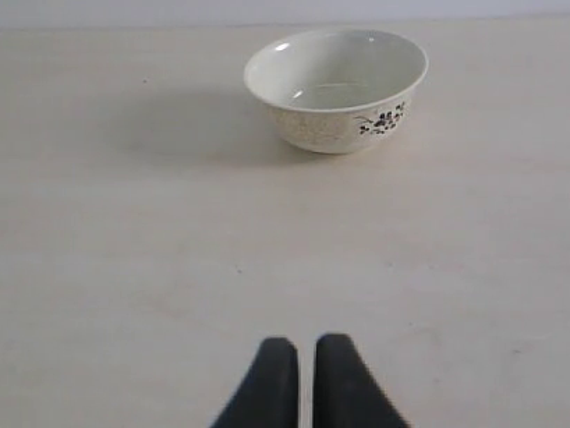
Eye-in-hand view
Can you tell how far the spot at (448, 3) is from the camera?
63.8 centimeters
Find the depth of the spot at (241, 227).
42.8 centimeters
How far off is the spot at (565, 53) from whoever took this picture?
56.9 centimeters
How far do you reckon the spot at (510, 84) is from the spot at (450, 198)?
16.0 centimeters
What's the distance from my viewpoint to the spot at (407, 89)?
43.1 centimeters
